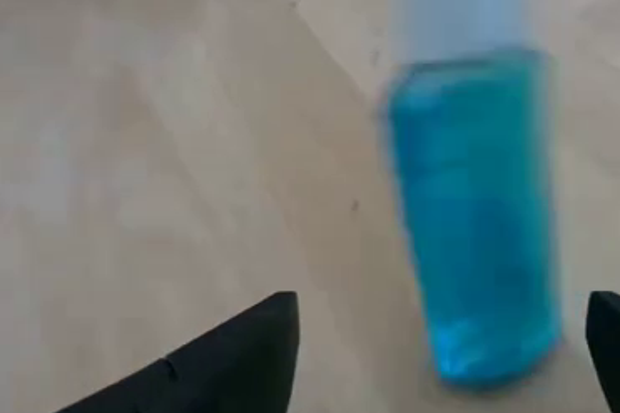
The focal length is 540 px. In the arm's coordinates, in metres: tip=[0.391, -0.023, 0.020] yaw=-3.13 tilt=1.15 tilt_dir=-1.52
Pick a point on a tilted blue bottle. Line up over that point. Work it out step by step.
Tilted blue bottle: pixel (477, 251)
Going straight down, the gripper lands at: (442, 349)
Error right in the picture ≈ 0.008 m
Error up in the picture ≈ 0.010 m
Picture right, in the arm's axes = (cos(yaw), sin(yaw)) = (cos(-3.13), sin(-3.13)) = (-1.000, -0.012)
Picture up, in the arm's axes = (-sin(yaw), cos(yaw)) = (0.012, -1.000)
Move = error right × picture right + error up × picture up = 0.008 × (-1.000, -0.012) + 0.010 × (0.012, -1.000) = (-0.008, -0.010) m
New position = tip + move = (0.391, -0.023) + (-0.008, -0.010) = (0.383, -0.033) m
Distance to move = √((-0.008)² + (-0.010)²) = 0.013 m
Lined up to begin with (within 0.02 m)? 0.013 < 0.02, so yes
